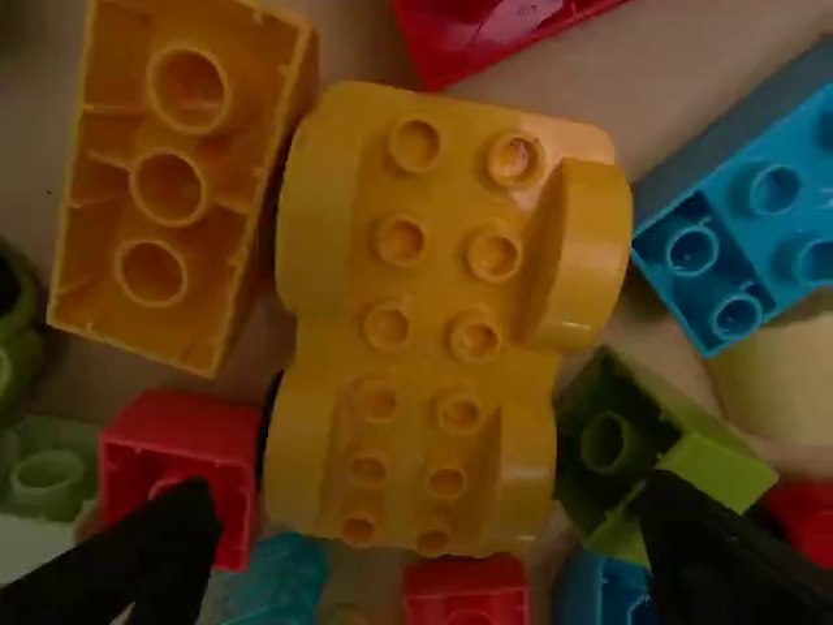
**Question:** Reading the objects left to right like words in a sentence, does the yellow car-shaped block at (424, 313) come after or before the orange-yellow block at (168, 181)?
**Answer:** after

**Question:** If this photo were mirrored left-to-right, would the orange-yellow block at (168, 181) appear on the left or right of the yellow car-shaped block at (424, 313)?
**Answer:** right

